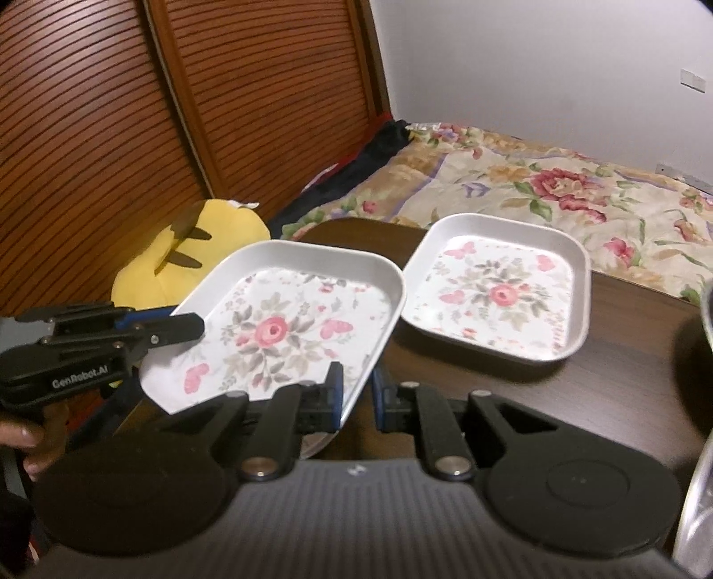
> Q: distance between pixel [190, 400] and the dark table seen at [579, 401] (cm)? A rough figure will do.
24
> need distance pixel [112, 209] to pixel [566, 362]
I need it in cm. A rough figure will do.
79
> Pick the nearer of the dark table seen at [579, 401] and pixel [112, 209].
dark table seen at [579, 401]
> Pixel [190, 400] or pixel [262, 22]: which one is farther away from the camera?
pixel [262, 22]
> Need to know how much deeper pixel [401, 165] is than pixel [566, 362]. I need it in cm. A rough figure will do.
80
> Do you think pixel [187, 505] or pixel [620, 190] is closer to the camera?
pixel [187, 505]
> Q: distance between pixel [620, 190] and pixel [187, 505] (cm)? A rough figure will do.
123
